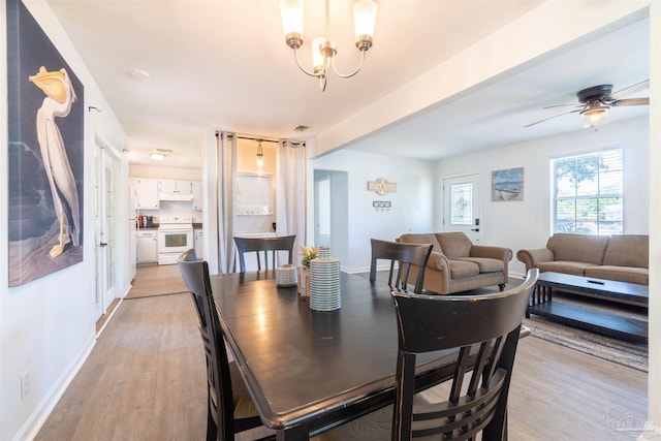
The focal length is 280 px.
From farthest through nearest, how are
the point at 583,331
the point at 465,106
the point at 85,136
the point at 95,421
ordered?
1. the point at 465,106
2. the point at 583,331
3. the point at 85,136
4. the point at 95,421

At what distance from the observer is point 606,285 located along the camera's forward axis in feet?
10.0

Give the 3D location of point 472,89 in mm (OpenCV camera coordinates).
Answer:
(1143, -1056, 2250)

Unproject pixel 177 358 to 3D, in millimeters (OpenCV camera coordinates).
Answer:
(-1306, 1179, 2381)

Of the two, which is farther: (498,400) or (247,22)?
(247,22)

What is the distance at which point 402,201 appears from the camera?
6.54 meters

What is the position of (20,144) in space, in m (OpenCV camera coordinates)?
(-1.57, -0.39, 1.41)

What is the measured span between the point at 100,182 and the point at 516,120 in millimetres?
5578

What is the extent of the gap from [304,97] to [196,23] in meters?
1.38

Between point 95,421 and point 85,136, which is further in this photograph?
point 85,136

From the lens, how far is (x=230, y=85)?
2.86 m

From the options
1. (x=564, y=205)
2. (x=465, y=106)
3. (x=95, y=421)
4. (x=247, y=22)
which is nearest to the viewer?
(x=95, y=421)

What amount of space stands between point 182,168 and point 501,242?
7.92 m

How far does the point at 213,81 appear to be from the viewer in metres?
2.77

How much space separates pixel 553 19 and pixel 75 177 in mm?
3459

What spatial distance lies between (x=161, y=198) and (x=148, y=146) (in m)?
2.07

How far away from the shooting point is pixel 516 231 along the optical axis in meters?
5.46

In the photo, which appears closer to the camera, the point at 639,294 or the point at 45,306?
the point at 45,306

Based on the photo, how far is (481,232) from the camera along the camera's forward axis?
610 cm

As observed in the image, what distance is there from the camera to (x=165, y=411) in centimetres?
173

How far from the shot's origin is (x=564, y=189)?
16.1 feet

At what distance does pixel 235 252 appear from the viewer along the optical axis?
4.31 metres

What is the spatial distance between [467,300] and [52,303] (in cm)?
248
